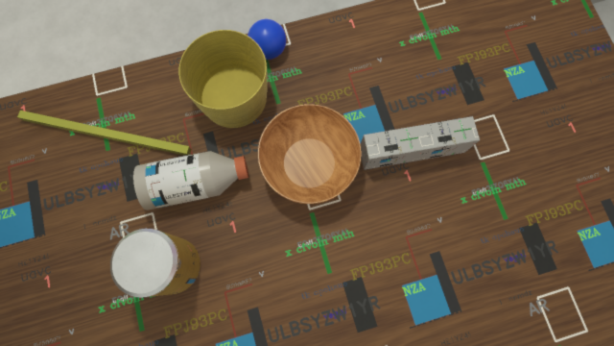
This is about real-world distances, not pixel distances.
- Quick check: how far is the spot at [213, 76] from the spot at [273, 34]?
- Roughly 11.3 centimeters
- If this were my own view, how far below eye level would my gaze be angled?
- Roughly 76 degrees
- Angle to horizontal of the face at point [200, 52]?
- Roughly 86 degrees
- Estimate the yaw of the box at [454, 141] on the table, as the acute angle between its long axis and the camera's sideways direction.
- Roughly 10 degrees
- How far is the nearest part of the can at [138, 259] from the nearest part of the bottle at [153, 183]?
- Roughly 3.8 centimeters
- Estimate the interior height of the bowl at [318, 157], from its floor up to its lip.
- Roughly 5.2 centimeters
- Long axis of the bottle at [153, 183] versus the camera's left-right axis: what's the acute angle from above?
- Roughly 12 degrees
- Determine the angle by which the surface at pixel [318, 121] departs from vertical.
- Roughly 34 degrees
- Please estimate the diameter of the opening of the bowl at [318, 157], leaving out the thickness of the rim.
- Roughly 13.1 centimeters
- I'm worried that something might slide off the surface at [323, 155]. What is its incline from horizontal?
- Roughly 0 degrees
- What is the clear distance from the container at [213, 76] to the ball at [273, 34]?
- Roughly 1.3 centimeters
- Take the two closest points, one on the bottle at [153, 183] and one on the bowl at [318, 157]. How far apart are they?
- Roughly 2.0 centimeters
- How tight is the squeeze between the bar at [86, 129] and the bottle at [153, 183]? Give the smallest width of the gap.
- Roughly 1.4 centimeters
